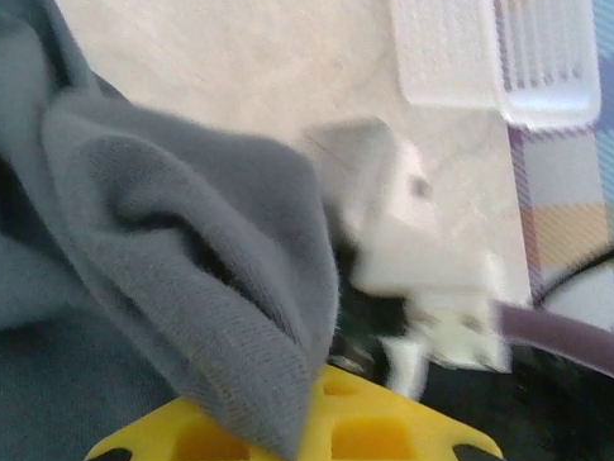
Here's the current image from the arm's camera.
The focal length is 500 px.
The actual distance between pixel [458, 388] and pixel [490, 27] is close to 0.277 m.
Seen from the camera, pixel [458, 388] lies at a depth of 0.168 m.
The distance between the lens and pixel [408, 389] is 0.157 m.
